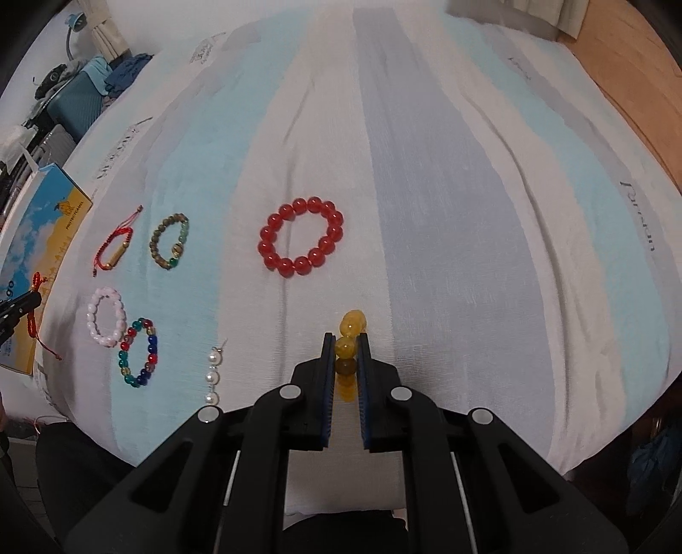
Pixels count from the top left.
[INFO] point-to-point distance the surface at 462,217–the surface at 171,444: 10.2 in.
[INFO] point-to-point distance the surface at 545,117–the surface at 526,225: 13.6 in.
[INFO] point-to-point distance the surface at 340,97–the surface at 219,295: 13.1 in.
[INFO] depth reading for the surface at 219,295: 8.2 in.
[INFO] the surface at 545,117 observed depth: 12.9 in.
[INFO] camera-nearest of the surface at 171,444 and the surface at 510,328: The surface at 171,444.
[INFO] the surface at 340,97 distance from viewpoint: 13.1 in.
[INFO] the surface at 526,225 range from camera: 8.8 in.
